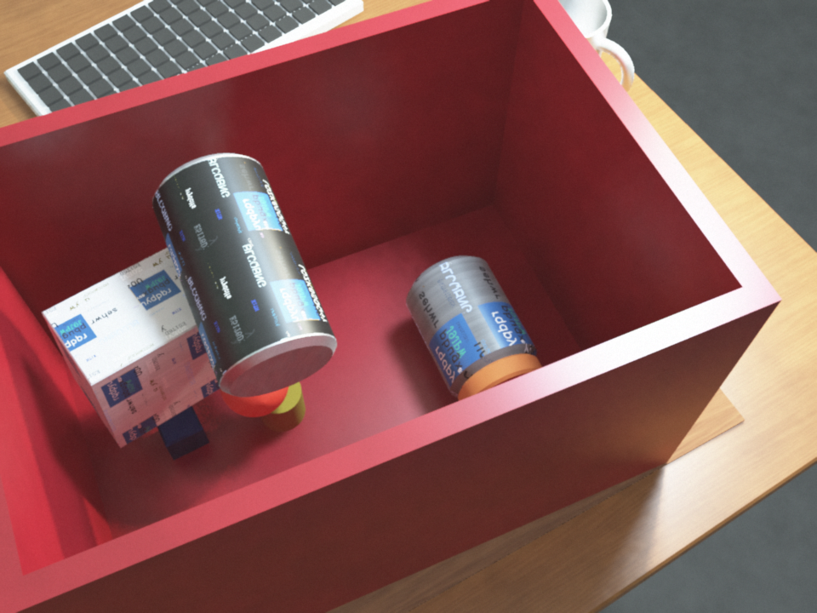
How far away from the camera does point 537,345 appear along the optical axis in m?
0.678

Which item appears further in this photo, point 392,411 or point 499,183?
point 499,183

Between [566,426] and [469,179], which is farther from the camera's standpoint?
[469,179]

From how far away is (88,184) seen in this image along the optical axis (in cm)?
53.9

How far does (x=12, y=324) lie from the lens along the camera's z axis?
0.536m

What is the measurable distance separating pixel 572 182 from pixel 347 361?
8.21 inches

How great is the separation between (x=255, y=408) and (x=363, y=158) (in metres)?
0.185

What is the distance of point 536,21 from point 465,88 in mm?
71

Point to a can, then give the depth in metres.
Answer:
[242,275], 0.468 metres

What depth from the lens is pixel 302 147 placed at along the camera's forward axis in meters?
0.591

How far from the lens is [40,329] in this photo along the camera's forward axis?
0.622 m

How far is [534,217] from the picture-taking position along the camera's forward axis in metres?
0.670

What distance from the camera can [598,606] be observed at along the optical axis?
0.588 meters

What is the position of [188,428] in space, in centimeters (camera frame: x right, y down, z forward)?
(-14.8, 8.2, 61.2)

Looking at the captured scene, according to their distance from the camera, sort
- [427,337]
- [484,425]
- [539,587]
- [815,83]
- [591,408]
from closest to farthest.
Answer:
1. [484,425]
2. [591,408]
3. [539,587]
4. [427,337]
5. [815,83]

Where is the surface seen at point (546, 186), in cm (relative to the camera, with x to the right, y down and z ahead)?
(9.6, -8.3, 63.1)

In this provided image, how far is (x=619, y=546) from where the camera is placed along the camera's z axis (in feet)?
1.994

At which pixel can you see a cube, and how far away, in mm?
(183, 433), 610 mm

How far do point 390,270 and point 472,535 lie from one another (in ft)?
0.740
